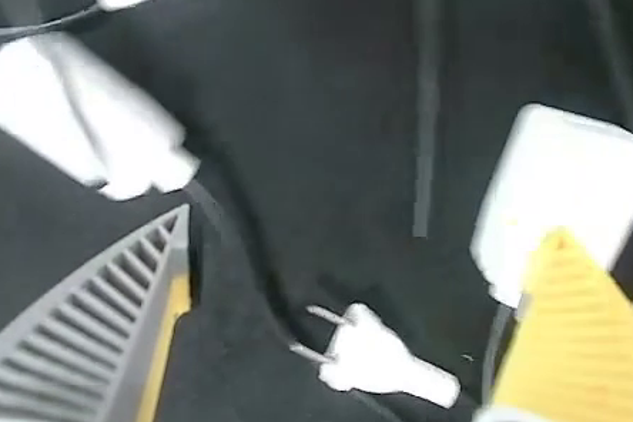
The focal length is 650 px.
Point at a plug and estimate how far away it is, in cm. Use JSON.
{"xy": [365, 358], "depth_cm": 19.3}
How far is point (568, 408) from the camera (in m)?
0.077
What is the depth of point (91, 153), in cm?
16.8
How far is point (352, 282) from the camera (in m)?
0.198
